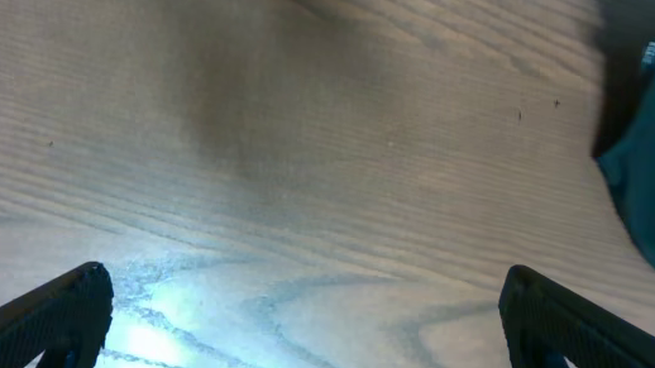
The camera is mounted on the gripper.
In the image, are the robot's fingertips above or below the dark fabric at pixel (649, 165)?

Below.

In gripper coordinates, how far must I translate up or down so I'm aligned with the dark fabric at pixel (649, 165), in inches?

Down 3.6 inches.

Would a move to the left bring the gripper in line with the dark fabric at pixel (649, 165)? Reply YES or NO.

NO

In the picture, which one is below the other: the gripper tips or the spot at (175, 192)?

The gripper tips.

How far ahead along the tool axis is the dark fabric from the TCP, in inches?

Approximately 8.7 inches.

